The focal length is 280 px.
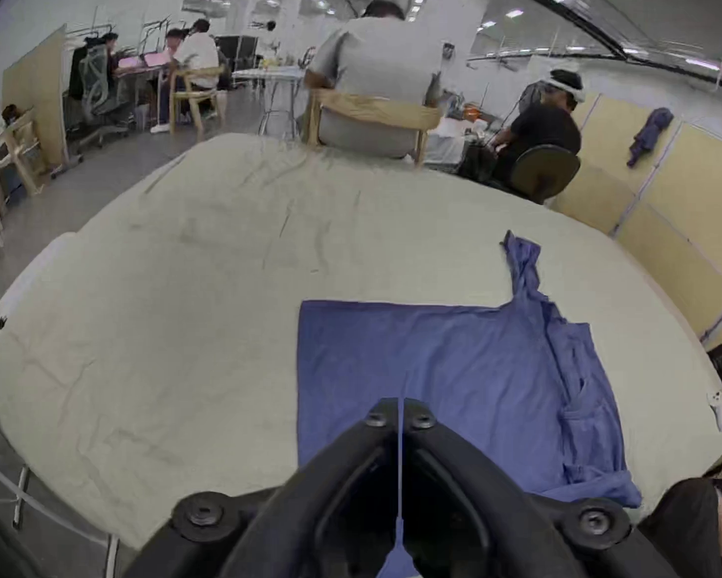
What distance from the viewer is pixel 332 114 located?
90.2 cm

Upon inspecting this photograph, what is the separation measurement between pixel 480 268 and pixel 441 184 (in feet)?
1.525

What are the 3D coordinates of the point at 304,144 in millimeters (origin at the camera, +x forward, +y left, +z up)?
(957, 227, 534)

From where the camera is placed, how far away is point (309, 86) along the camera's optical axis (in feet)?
3.103

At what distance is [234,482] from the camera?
23.4 centimetres

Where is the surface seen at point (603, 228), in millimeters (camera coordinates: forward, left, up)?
(1457, -1708, 425)

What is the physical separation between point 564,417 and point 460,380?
0.179 metres

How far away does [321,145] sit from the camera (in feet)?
3.189

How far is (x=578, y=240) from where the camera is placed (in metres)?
0.843

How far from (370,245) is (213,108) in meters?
3.588

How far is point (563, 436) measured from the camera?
29.8cm

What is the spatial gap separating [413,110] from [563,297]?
77.6cm

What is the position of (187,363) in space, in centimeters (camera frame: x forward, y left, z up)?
(31.6, 22.6, -9.6)

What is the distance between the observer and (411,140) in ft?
3.311

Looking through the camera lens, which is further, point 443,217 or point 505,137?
point 505,137

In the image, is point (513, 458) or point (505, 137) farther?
point (505, 137)

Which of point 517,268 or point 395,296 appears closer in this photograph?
point 395,296

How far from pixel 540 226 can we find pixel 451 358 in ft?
2.436

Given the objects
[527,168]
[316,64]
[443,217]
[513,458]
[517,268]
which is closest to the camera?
[513,458]

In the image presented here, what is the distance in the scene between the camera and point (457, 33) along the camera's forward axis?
4.040 meters

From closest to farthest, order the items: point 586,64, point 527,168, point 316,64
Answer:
point 316,64 → point 527,168 → point 586,64

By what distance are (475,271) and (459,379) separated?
27.6 centimetres

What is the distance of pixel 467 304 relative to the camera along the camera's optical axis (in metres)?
0.481
